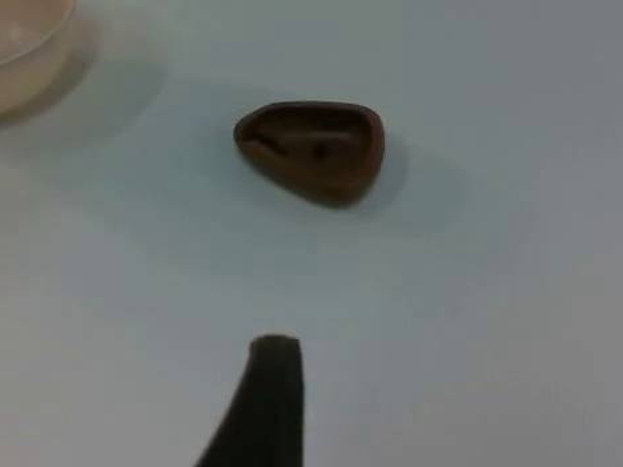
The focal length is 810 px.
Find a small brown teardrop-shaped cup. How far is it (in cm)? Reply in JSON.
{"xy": [320, 148], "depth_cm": 51.6}
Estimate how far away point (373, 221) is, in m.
0.484
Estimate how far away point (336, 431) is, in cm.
39.8
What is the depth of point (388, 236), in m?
0.477
